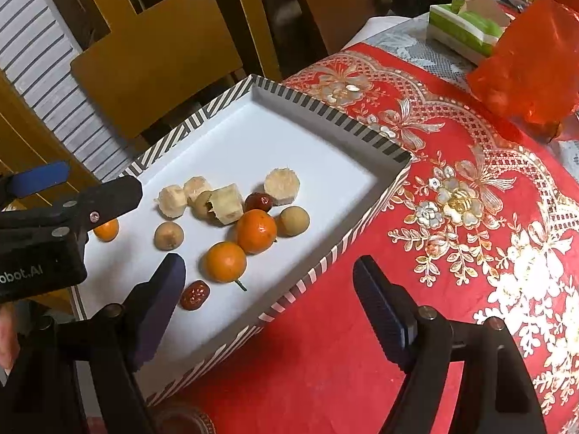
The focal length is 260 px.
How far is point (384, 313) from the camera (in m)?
0.078
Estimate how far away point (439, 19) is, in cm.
31.3
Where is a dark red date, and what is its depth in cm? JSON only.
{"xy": [195, 295], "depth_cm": 19.5}
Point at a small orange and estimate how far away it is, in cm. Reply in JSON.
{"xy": [256, 229], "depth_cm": 20.1}
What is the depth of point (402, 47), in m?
0.362
